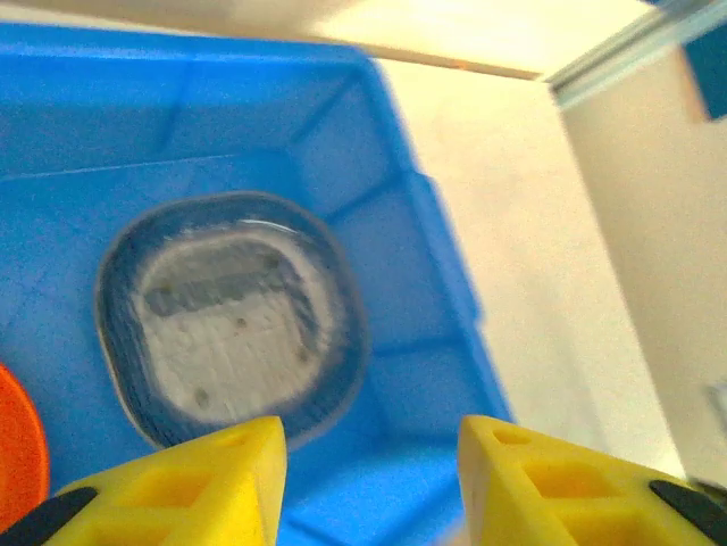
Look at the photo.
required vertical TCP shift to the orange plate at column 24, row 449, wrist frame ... down 72 mm
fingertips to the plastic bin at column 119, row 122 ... 192 mm
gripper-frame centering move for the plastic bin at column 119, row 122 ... left 116 mm, then up 46 mm
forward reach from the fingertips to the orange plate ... 62 mm
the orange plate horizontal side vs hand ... left
